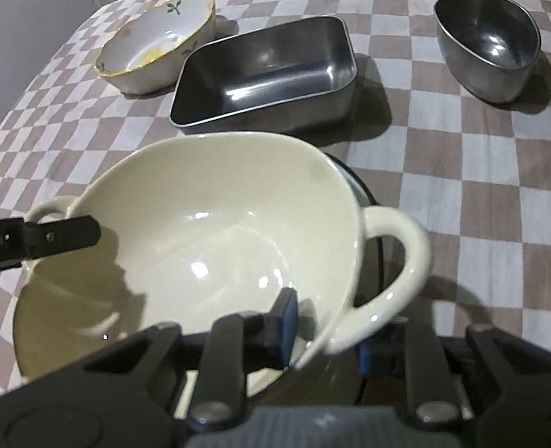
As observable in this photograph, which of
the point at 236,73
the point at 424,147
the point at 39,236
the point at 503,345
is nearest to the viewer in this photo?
the point at 503,345

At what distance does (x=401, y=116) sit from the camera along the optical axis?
10.04 inches

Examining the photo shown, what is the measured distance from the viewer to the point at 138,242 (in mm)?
212

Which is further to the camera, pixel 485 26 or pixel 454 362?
pixel 485 26

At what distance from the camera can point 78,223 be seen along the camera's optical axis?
0.182 metres

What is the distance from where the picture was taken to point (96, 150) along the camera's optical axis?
1.130 feet

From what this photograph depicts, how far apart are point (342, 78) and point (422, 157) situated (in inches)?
3.99

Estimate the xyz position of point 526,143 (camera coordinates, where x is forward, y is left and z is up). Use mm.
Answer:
(213, -168, 54)

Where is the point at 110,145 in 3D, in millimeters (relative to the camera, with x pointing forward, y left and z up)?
(341, 162, 74)

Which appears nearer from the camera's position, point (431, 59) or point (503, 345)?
point (503, 345)

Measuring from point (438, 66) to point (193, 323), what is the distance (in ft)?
0.864

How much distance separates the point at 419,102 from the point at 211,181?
0.164 m

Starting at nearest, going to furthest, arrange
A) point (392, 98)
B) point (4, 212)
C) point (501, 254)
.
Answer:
point (501, 254), point (392, 98), point (4, 212)

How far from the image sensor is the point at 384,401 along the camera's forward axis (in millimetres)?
156

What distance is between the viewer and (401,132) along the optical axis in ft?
0.812

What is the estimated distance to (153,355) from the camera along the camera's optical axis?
0.249 feet

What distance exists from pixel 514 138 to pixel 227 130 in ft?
0.646

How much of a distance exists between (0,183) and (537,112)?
56.4 cm

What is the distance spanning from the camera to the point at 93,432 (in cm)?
4.9

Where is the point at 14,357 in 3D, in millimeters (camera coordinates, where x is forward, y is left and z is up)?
(250, 222, -111)

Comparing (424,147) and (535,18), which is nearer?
(424,147)

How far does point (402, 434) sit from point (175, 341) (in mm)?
56

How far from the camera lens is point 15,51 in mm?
808
